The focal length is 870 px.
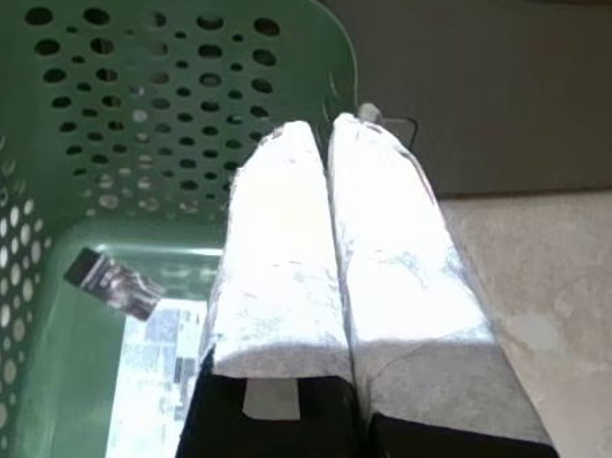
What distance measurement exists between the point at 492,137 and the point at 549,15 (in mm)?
156

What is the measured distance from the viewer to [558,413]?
2.553 ft

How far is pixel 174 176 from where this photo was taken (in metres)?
0.75

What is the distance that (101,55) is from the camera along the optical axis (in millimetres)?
622

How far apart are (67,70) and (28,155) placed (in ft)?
0.29

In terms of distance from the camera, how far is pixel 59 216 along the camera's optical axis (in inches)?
30.18

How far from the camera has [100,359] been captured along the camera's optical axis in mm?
757

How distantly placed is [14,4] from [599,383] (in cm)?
58.1

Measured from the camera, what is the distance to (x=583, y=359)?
2.624 ft

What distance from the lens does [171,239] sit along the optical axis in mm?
807

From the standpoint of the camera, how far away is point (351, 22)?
0.62 meters

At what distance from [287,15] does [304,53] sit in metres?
0.03

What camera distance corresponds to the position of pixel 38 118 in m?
0.66

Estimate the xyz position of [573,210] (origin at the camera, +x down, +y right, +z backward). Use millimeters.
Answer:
(-21, 260, -868)

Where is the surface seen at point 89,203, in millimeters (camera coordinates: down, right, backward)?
(-25, -197, -779)

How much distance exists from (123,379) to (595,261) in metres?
0.45

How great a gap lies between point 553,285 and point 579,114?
16.9 cm

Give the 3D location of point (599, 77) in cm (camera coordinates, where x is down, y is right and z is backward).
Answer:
(-12.4, 23.4, -70.6)
